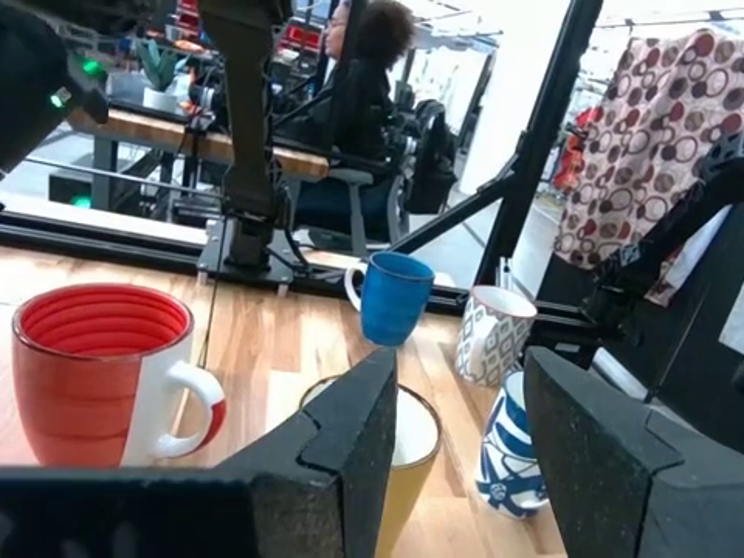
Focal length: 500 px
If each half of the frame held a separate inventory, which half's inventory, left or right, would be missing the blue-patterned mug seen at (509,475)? left
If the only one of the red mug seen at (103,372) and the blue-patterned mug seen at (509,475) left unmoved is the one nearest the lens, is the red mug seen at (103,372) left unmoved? yes
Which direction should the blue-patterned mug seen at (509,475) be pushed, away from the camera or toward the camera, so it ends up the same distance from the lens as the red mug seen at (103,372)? toward the camera
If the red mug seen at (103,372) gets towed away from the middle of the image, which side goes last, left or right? right
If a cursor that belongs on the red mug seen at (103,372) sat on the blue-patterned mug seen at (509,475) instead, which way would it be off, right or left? right
